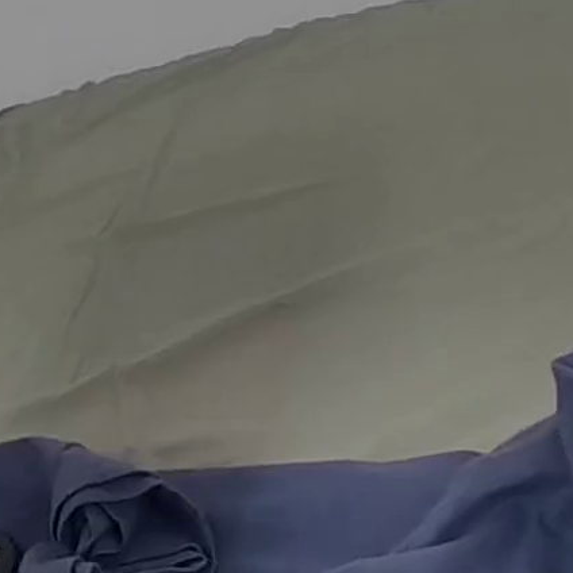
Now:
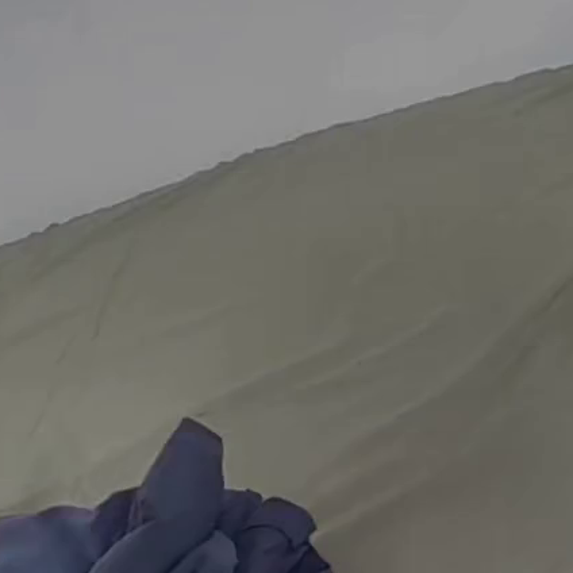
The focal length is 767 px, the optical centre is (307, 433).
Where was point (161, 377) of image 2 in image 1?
[228, 257]
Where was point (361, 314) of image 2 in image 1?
[465, 207]
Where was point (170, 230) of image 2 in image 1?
[226, 95]
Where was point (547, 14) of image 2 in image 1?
out of view
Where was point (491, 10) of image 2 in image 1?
out of view
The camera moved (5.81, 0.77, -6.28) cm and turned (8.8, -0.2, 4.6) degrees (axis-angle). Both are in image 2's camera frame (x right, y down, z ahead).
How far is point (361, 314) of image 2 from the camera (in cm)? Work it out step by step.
Match in image 1: (465, 207)
Lens distortion: too large to triangulate
Depth ≈ 58.0 cm
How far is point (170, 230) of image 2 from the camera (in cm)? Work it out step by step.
Match in image 1: (226, 95)
Lens distortion: too large to triangulate
Depth ≈ 96.3 cm
